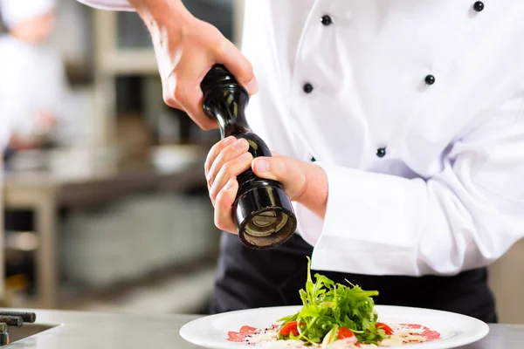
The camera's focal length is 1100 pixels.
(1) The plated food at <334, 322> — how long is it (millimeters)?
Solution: 193 millimeters.
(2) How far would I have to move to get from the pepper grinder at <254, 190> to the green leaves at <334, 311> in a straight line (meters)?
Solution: 0.137 meters.
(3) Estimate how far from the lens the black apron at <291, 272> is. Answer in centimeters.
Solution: 138.1 centimeters.
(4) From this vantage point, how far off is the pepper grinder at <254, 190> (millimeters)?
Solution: 1046 millimeters.
